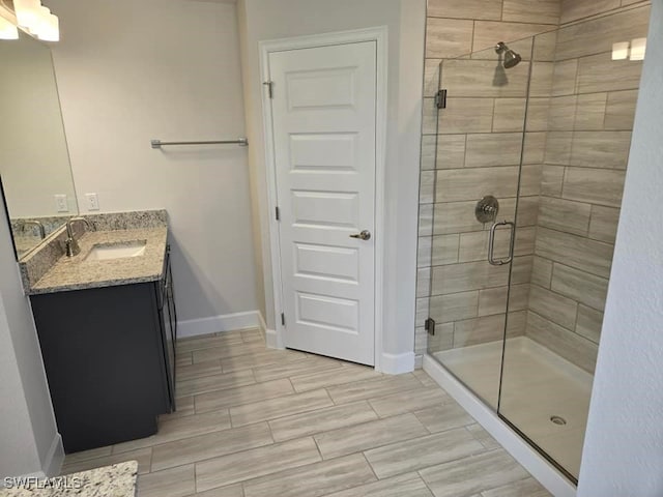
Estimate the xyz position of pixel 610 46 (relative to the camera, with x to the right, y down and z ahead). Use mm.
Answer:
(1596, -1158, 2438)

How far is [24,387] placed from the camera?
1.82 m

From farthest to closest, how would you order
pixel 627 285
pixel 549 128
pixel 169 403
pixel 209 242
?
pixel 209 242 → pixel 549 128 → pixel 169 403 → pixel 627 285

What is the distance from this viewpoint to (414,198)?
2682 millimetres

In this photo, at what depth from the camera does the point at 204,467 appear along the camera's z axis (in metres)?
2.12

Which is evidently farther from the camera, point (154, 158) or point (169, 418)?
point (154, 158)

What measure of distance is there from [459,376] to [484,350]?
0.40 meters

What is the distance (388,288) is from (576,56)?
73.2 inches

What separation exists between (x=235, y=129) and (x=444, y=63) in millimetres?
1598

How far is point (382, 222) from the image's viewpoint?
8.83ft

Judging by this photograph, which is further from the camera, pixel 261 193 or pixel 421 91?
pixel 261 193

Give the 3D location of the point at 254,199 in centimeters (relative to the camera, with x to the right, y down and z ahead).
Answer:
(-58, -37, 323)

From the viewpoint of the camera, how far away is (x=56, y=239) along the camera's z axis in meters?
2.40

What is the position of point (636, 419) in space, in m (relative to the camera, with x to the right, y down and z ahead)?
(0.89, 0.50, 1.24)

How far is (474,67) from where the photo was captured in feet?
8.32

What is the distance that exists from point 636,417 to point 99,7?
3.54 meters

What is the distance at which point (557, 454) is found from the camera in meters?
2.04

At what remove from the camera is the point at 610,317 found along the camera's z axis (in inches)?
51.3

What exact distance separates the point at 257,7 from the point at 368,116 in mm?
979

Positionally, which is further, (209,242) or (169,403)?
(209,242)

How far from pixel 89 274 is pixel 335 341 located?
1.65 m

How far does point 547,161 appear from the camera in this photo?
2.90 metres

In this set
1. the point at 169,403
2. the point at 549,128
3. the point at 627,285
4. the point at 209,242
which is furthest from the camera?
the point at 209,242
